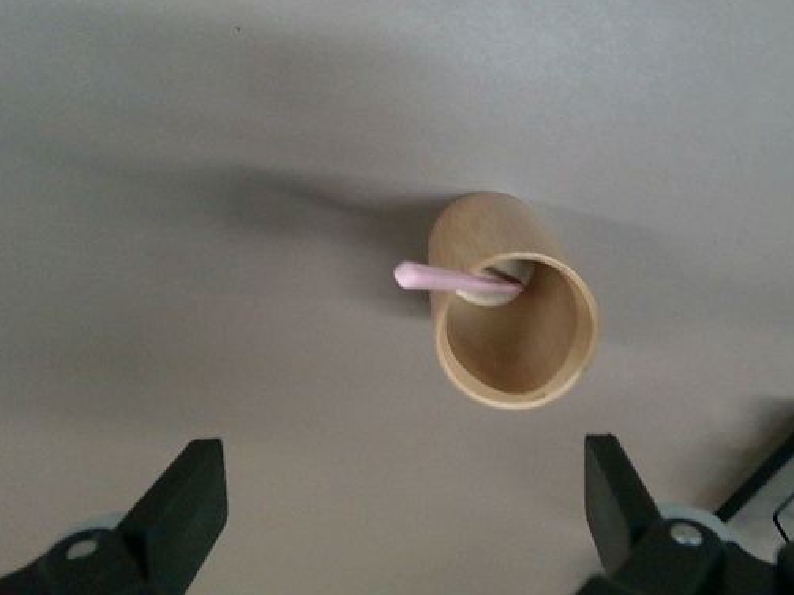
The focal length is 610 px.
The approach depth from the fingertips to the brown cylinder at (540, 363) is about 15.2 centimeters.
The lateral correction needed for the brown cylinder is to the right.
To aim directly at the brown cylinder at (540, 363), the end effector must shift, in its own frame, down.
